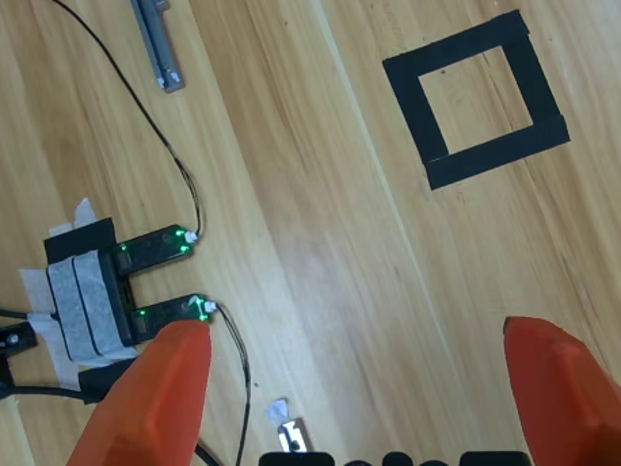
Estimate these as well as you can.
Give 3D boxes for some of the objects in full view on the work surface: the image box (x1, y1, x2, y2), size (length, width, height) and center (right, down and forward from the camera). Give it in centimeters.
- black electronic device: [45, 219, 216, 364], [11.0, 10.2, 2.0], [-13.2, 3.2, 38.9] cm

